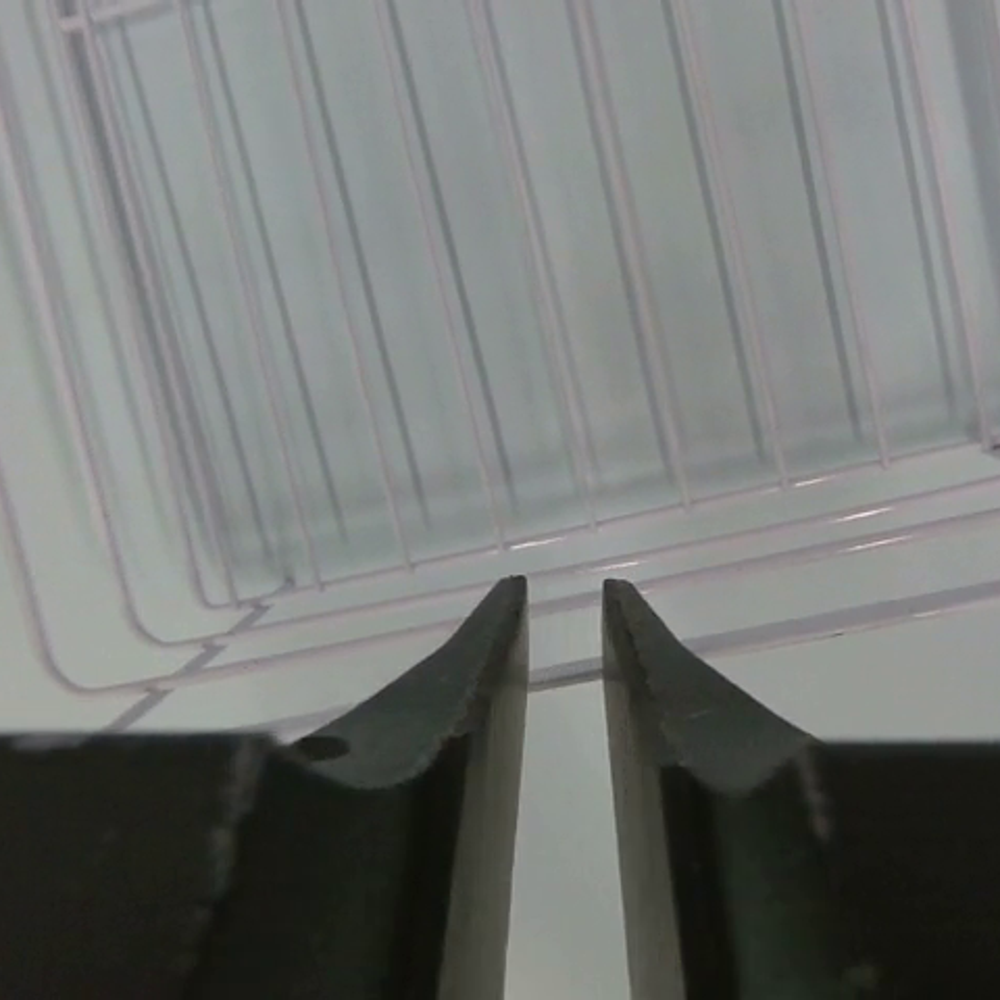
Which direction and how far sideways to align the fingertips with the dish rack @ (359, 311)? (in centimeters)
left 7 cm

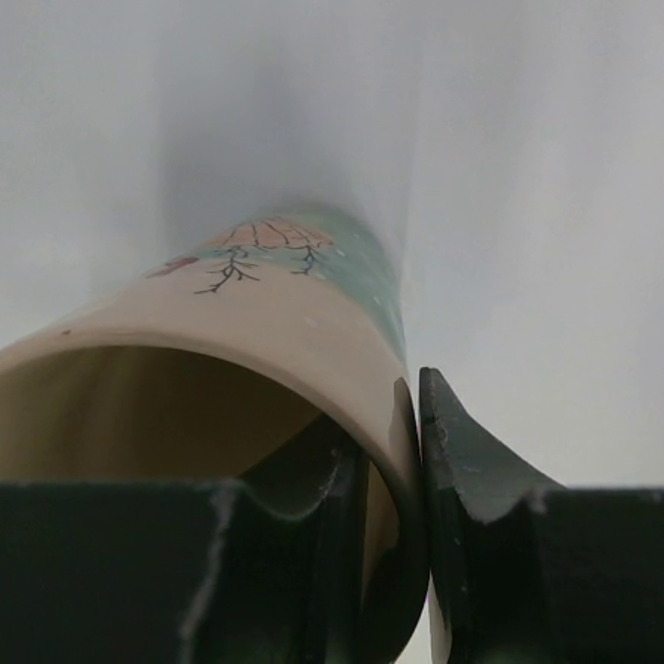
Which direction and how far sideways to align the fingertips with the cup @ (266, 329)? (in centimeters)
left 2 cm

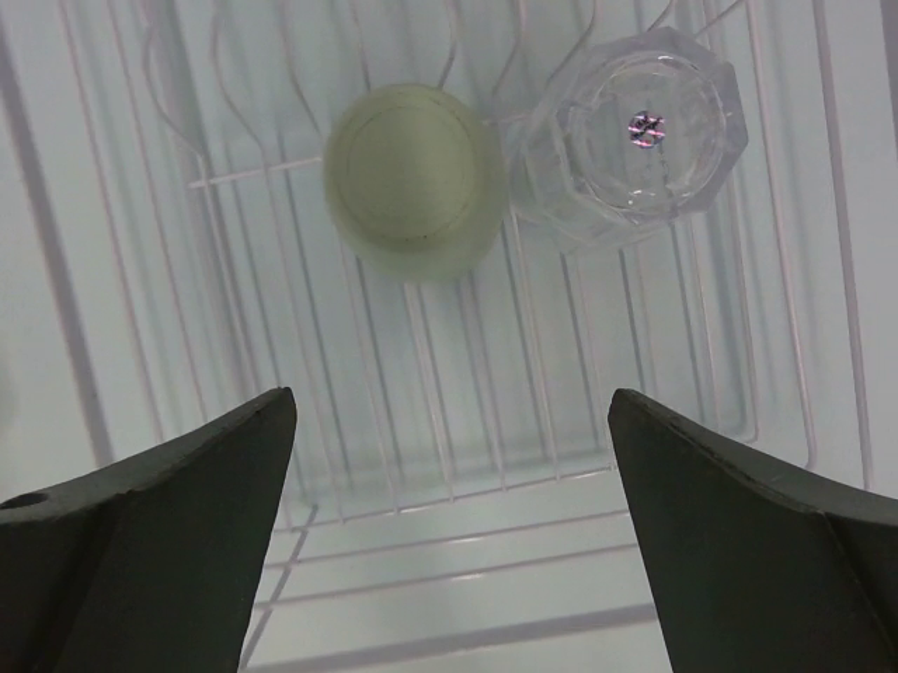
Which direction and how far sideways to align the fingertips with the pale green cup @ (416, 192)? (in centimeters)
left 1 cm

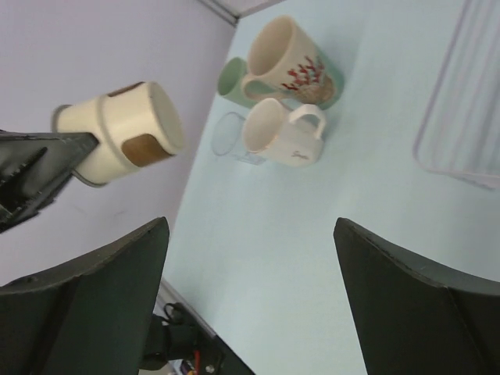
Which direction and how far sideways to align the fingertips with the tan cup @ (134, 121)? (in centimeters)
left 9 cm

